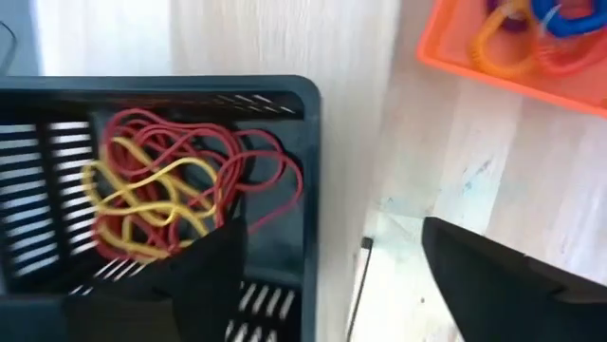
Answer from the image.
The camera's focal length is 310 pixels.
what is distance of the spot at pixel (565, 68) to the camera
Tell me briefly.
It's about 22.6 centimetres away.
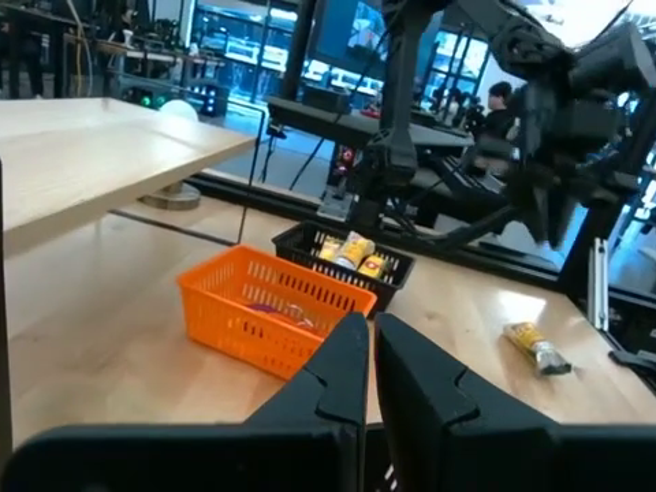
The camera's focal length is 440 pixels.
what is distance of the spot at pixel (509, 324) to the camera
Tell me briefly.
It's about 55.4 centimetres away.
